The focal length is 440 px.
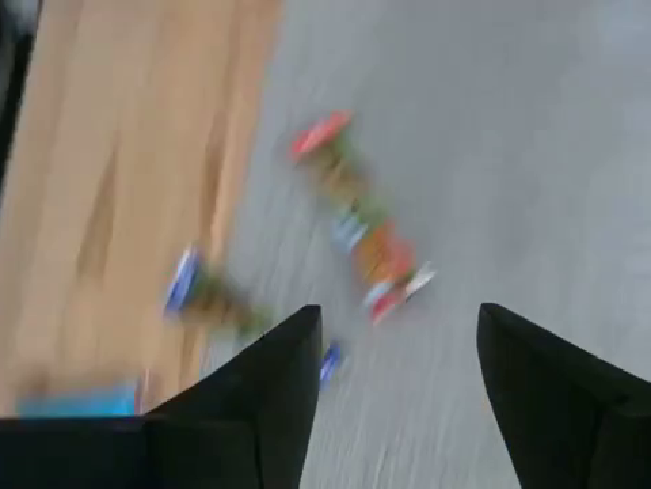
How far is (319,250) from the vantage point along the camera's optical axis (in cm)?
29.1

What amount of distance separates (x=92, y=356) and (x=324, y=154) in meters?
0.235

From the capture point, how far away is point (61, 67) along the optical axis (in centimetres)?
41.3

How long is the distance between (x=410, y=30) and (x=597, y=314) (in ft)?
0.706

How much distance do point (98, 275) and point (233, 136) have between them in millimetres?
154

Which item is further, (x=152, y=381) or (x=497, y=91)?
(x=152, y=381)

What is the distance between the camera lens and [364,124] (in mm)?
294

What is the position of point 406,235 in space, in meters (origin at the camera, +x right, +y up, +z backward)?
(0.051, 0.006, -0.272)

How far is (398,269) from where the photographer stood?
0.886 feet

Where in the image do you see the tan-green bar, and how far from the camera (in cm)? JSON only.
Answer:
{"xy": [358, 224], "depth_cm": 28.4}

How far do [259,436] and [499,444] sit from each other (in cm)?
22.4

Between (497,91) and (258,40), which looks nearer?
(497,91)

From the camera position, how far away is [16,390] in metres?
0.367

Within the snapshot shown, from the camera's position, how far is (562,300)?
236mm

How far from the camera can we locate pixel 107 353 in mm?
341

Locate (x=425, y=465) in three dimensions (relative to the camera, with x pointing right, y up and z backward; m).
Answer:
(0.058, -0.128, -0.249)

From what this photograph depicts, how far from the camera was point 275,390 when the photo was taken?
0.066 metres

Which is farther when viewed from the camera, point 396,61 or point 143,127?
point 143,127
